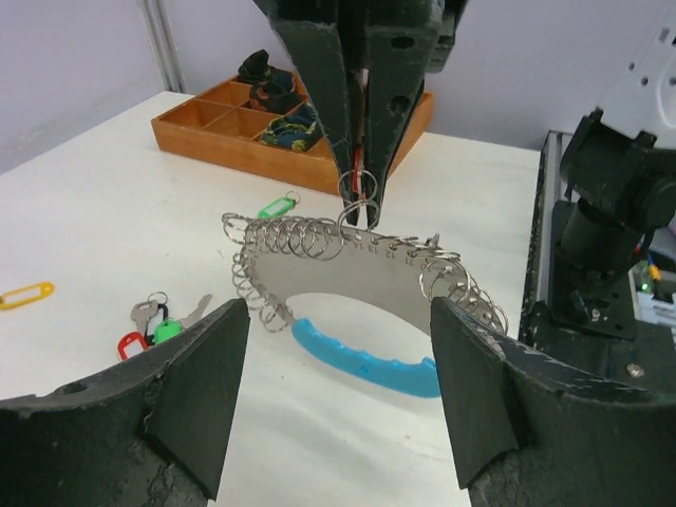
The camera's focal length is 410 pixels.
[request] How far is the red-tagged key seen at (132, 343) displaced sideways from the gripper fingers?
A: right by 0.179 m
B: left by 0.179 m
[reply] B
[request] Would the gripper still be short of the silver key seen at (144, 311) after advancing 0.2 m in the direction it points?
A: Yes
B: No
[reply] B
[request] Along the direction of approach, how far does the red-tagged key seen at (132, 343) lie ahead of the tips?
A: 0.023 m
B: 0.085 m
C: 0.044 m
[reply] B
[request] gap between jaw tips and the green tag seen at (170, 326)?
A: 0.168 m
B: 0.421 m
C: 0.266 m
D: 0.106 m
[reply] C
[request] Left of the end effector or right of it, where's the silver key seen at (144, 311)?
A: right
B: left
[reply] B
